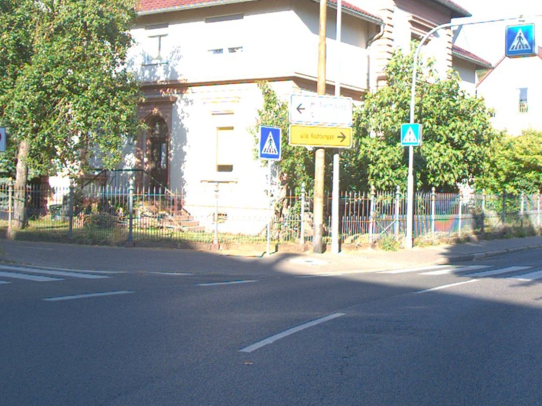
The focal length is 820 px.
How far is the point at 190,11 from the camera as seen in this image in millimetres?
26815

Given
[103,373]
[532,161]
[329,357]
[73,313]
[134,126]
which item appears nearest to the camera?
[103,373]

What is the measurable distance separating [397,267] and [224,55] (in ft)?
34.5

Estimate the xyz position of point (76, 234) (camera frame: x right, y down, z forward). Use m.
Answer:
(-5.89, 0.90, 25.32)

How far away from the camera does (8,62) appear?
1004 inches

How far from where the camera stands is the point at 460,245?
25.3 meters

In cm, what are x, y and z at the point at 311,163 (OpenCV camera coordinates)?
(117, -107, 2320)

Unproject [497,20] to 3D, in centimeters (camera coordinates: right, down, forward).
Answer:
(611, -470, 2157)

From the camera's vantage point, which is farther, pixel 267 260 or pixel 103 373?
pixel 267 260

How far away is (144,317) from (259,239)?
41.1ft

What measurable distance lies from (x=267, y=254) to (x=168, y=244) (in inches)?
102

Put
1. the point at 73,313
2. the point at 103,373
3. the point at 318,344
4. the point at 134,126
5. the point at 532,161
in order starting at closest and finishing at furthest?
the point at 103,373 < the point at 318,344 < the point at 73,313 < the point at 134,126 < the point at 532,161

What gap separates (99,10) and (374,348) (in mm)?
16311

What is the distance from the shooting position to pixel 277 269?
18.4 meters

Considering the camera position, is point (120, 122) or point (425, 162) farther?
point (425, 162)

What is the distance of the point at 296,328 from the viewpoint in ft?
30.9

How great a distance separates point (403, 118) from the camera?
26.5m

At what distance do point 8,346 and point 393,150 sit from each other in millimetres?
17623

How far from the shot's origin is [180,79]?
2804 cm

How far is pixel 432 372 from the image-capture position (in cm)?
712

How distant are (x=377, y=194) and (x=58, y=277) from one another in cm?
1162

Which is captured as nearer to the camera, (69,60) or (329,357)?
(329,357)

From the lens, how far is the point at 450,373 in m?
7.12
